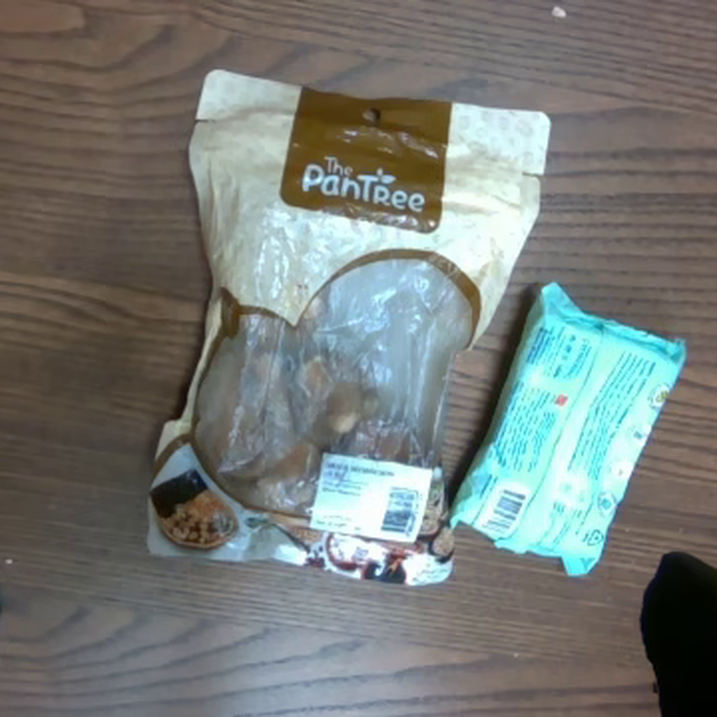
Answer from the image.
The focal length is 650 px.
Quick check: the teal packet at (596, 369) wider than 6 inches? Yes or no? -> no
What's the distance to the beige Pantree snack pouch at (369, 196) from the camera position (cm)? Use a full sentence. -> The beige Pantree snack pouch at (369, 196) has a depth from the camera of 28.0 centimetres.
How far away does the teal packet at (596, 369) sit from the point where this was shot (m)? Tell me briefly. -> The teal packet at (596, 369) sits 0.292 metres from the camera.
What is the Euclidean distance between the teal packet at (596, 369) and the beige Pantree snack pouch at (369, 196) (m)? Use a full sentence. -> The segment joining the teal packet at (596, 369) and the beige Pantree snack pouch at (369, 196) has a length of 0.129 metres.
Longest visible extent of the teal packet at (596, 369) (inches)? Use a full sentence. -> The actual length of the teal packet at (596, 369) is close to 4.6 inches.
